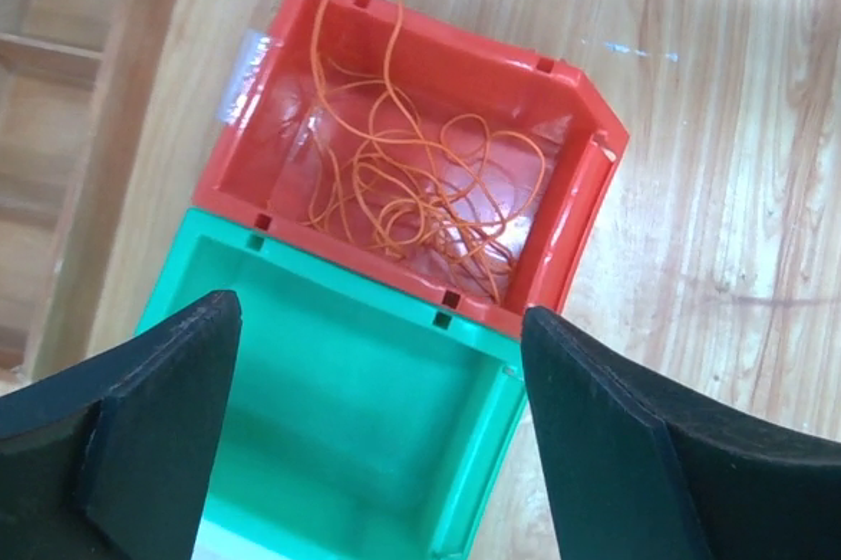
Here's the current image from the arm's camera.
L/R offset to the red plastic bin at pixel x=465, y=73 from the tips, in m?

right: 0.038 meters

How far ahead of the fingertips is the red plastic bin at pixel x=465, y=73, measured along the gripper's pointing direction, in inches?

6.8 inches

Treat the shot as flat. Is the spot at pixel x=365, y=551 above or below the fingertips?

below

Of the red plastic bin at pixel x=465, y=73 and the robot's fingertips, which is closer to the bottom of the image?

the robot's fingertips

